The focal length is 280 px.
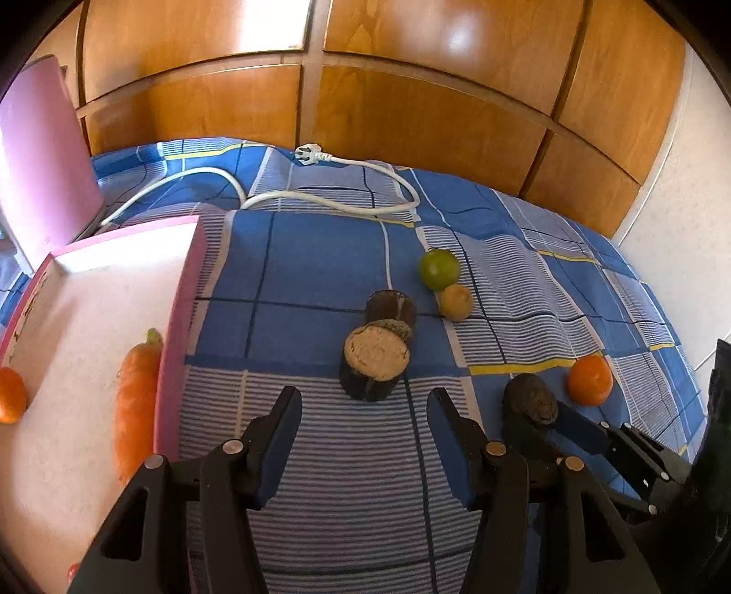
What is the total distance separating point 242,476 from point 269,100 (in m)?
0.394

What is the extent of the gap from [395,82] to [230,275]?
12.56 inches

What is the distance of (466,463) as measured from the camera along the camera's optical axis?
0.069 metres

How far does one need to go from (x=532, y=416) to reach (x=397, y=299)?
0.106m

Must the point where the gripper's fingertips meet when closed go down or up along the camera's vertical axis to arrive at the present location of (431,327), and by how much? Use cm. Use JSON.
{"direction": "up", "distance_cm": 2.8}

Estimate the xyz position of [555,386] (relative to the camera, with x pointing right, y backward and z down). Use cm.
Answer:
(14.4, -16.8, 5.1)

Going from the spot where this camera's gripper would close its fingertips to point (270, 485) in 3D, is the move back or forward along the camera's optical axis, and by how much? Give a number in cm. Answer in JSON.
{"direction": "back", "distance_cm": 6.3}

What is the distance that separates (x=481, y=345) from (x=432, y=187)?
234mm

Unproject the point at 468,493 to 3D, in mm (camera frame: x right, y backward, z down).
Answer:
(29, -61, 48)

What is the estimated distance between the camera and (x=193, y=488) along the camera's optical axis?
0.195 ft

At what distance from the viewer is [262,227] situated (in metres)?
0.205

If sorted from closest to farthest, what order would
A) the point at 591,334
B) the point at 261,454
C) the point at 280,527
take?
1. the point at 261,454
2. the point at 280,527
3. the point at 591,334

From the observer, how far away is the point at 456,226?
274 millimetres

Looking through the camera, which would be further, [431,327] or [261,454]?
[431,327]

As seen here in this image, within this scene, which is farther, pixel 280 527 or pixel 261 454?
pixel 280 527

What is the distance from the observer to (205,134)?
280mm

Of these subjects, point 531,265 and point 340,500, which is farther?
point 531,265

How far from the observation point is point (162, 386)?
0.312 ft

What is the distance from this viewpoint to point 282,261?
196 millimetres

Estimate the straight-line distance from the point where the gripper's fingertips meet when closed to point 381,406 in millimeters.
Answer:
22

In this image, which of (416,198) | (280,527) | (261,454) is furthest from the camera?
(416,198)

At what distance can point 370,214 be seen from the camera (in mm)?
231

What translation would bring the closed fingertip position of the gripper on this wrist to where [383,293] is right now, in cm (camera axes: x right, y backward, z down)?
(1.2, -3.5, -4.9)

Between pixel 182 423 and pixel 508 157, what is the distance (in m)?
0.514

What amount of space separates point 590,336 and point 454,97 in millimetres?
345

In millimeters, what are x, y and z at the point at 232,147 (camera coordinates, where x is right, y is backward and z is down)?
(-170, -290, -223)

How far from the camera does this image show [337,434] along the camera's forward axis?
0.130 m
